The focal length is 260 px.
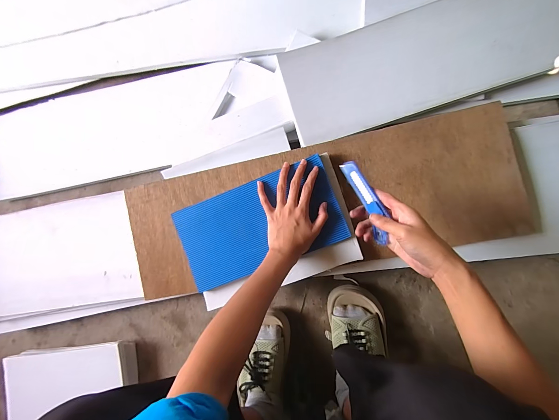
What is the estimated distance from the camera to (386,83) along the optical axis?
49.8cm

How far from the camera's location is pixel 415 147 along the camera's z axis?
45.5 centimetres

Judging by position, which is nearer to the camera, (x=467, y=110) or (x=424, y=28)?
(x=467, y=110)

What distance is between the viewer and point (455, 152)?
44.3 centimetres

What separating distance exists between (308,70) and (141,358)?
27.66 inches

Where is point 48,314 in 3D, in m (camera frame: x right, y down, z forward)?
(-0.502, 0.228, 0.574)

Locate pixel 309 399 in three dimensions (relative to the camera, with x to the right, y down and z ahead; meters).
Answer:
(0.061, 0.382, 0.533)

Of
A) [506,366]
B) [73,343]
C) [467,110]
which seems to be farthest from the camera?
[73,343]

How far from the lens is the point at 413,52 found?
0.501m

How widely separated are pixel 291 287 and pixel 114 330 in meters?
0.423

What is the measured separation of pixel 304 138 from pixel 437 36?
31.3cm

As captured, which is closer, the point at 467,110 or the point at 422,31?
the point at 467,110

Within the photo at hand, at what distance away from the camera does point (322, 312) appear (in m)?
0.549

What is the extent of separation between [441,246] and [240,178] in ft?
1.122

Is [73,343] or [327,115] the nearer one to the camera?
[327,115]

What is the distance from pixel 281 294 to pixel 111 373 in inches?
14.94

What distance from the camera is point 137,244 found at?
51.9 centimetres

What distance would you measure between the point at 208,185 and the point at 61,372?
52.4 centimetres

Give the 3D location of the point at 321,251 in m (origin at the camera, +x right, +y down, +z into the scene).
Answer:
(0.072, 0.072, 0.458)

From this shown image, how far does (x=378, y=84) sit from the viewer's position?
0.497 m

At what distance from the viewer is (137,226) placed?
1.707 feet

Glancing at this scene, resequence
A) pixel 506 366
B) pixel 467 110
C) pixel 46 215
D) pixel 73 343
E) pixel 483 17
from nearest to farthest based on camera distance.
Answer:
pixel 506 366 < pixel 467 110 < pixel 483 17 < pixel 46 215 < pixel 73 343

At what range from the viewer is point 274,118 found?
53.5 cm
